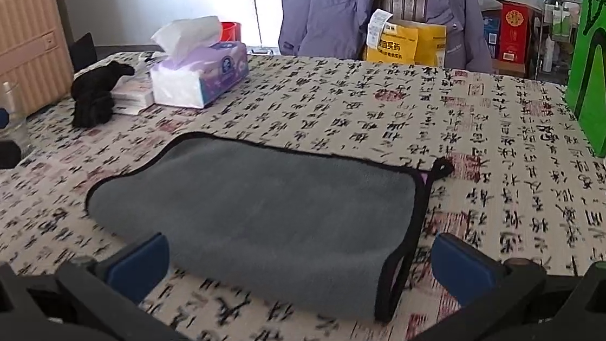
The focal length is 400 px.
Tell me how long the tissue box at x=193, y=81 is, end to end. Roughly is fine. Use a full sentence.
The length of the tissue box at x=193, y=81 is about 157 mm.
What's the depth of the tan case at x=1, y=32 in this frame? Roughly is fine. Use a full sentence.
The tan case at x=1, y=32 appears at a camera distance of 519 mm.
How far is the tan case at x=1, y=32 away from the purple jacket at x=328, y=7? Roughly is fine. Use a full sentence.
A straight line from the tan case at x=1, y=32 to the purple jacket at x=328, y=7 would be 796 mm long.
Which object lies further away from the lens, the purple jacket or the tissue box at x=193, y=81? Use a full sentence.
Seen from the camera, of the purple jacket and the tissue box at x=193, y=81 the further one is the purple jacket.
